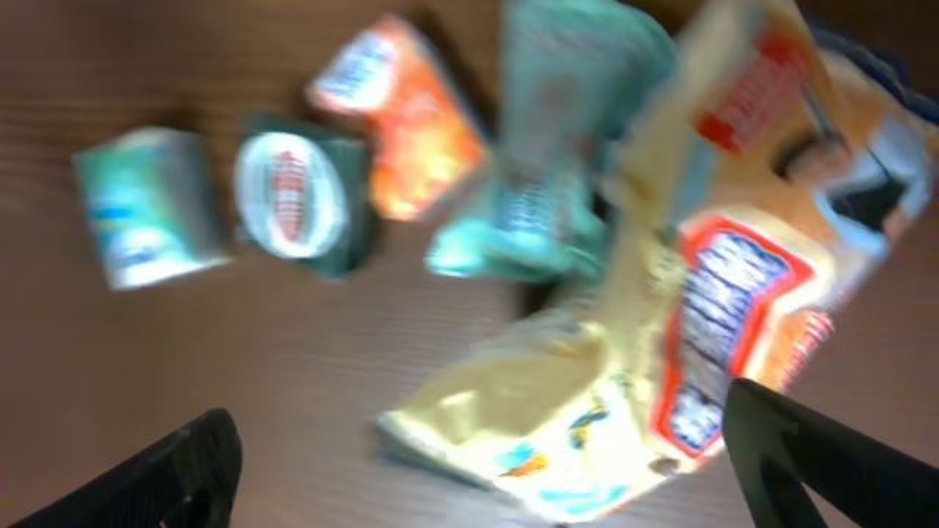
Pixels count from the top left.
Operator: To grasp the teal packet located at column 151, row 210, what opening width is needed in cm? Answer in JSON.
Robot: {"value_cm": 6.3}
